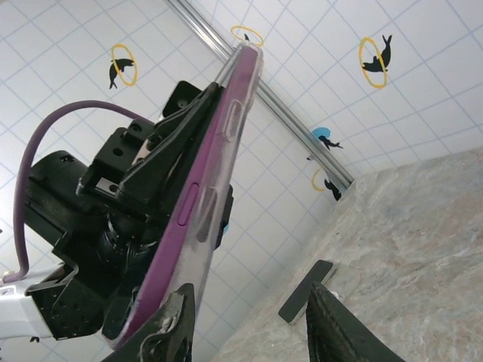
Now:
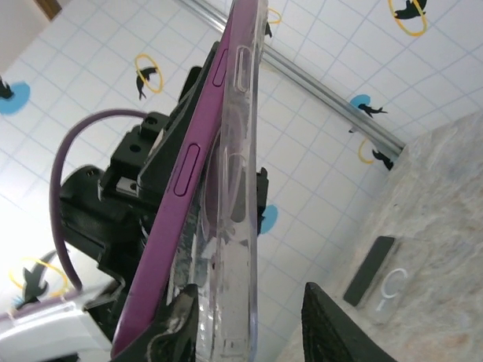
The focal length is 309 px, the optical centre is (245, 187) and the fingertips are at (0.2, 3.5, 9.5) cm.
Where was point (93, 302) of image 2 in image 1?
[37, 286]
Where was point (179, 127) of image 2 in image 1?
[170, 147]
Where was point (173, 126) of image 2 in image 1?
[163, 145]
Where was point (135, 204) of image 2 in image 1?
[111, 204]
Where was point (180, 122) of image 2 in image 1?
[171, 144]
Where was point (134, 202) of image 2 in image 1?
[111, 203]
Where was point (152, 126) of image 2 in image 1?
[136, 133]
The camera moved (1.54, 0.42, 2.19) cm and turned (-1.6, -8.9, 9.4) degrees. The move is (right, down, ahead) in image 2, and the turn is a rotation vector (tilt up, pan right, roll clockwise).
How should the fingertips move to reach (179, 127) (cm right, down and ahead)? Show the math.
Same point in image 1: (170, 147)
Lens distortion: small
With the camera's turn undone = (170, 147) rotated by (1.6, 8.9, -9.4) degrees = (213, 148)
Parallax in x = 213 − 179 = 34 px
Pixels from centre = 213 − 245 = -32 px
Depth = (focal length × move right − pixels from centre × move ahead) ÷ parallax = (309 × 1.54 − (-32) × 2.19) ÷ 34 = (475.86 − (-70.08)) ÷ 34 = 545.94 ÷ 34 = 16.1 cm
Right of the camera = (x − centre x) × depth ÷ focal length = (179 − 245) × 16.1 ÷ 309 = -3.4 cm
Down from the camera = (y − centre y) × depth ÷ focal length = (127 − 187) × 16.1 ÷ 309 = -3.1 cm
From the fingertips = (right, down, depth) − fingertips = (-3.4, -3.1, 16.1) − (0.2, 3.5, 9.5) = (-3.6, -6.6, 6.6) cm
Would closing now pinch that exact spot? no
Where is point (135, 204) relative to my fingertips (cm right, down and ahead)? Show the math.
Same point in image 1: (111, 204)
Lens distortion: small
With the camera's turn undone = (111, 204) rotated by (1.6, 8.9, -9.4) degrees = (168, 211)
Parallax in x = 168 − 135 = 33 px
Pixels from centre = 168 − 245 = -77 px
Depth = (focal length × move right − pixels from centre × move ahead) ÷ parallax = (309 × 1.54 − (-77) × 2.19) ÷ 33 = (475.86 − (-168.63)) ÷ 33 = 644.49 ÷ 33 = 19.5 cm
Right of the camera = (x − centre x) × depth ÷ focal length = (135 − 245) × 19.5 ÷ 309 = -6.9 cm
Down from the camera = (y − centre y) × depth ÷ focal length = (204 − 187) × 19.5 ÷ 309 = 1.1 cm
From the fingertips = (right, down, depth) − fingertips = (-6.9, 1.1, 19.5) − (0.2, 3.5, 9.5) = (-7.1, -2.4, 10.0) cm
Would closing now pinch that exact spot? no
